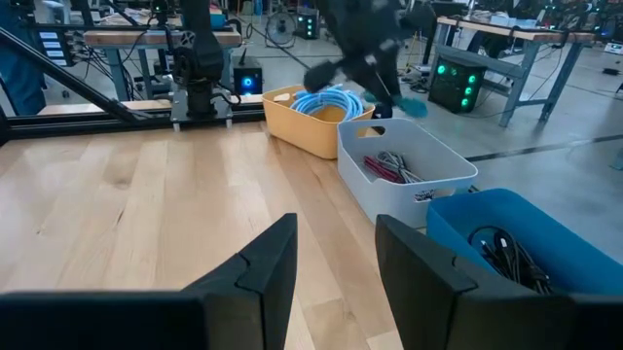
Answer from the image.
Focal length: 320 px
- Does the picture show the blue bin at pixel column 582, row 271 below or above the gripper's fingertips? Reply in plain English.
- The blue bin at pixel column 582, row 271 appears below the gripper's fingertips in the picture.
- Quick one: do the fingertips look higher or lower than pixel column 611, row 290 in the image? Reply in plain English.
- The fingertips are higher in the image.
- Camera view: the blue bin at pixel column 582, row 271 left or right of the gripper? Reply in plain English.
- I'd say right.
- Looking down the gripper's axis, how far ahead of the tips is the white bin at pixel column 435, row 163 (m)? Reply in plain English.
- About 0.355 meters, forward only.
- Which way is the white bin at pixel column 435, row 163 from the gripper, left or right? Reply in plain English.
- That's right.
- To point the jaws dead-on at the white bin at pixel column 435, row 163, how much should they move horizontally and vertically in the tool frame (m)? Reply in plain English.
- Shift 0.178 meters right and 0.098 meters down.
